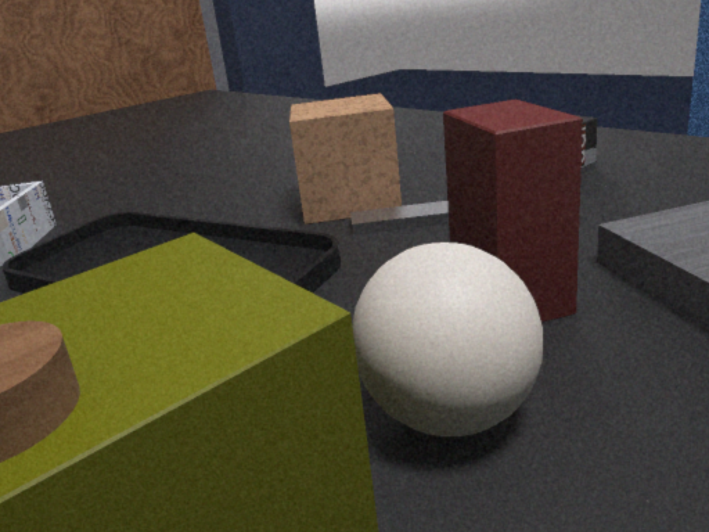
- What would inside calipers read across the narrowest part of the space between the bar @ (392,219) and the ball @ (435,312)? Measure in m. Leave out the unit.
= 0.127
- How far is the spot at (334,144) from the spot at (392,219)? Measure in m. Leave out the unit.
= 0.056
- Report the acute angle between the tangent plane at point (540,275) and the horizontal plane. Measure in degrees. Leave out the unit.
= 90
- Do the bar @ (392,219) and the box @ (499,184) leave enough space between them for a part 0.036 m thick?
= Yes.
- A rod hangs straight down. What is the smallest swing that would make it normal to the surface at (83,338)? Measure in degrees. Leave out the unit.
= 0
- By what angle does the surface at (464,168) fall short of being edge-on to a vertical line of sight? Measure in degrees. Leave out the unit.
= 0
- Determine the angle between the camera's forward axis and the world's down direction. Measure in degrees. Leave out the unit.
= 64
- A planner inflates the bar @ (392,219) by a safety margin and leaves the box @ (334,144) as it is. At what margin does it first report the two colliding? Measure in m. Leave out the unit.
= 0.006
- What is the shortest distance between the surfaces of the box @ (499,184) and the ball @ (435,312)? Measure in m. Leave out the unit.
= 0.020
